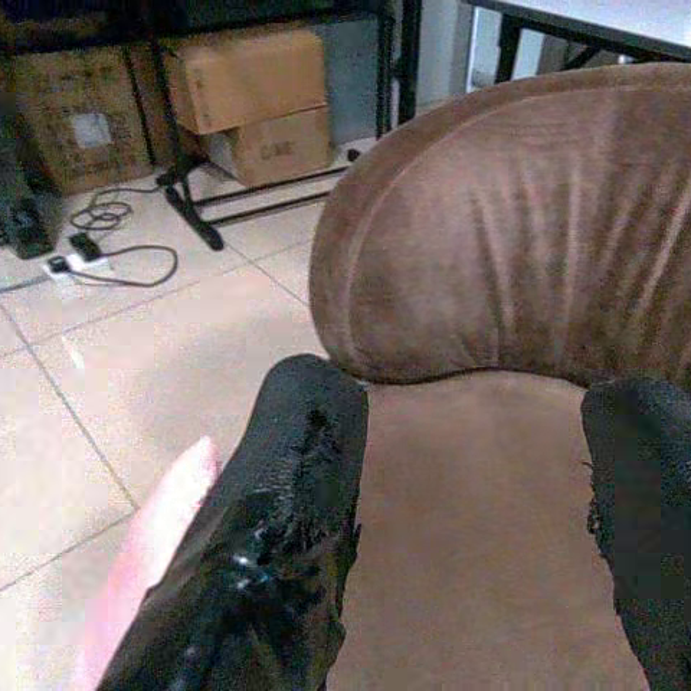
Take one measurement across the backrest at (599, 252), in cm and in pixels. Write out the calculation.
Real size ≈ 37.7 cm
Endpoints: (583, 385), (622, 66)
Apparent size = √((622 − 583)² + (385 − 66)²) = 321 px
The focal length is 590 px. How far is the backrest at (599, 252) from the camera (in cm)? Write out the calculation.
Depth = focal length × real size / apparent size = 590 × 37.7 / 321 = 69.3 cm
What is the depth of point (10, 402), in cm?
113.3
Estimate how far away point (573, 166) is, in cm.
65.0
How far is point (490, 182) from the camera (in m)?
0.645
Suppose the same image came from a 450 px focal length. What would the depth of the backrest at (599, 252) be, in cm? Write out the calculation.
Depth = focal length × real size / apparent size = 450 × 37.7 / 321 = 52.9 cm
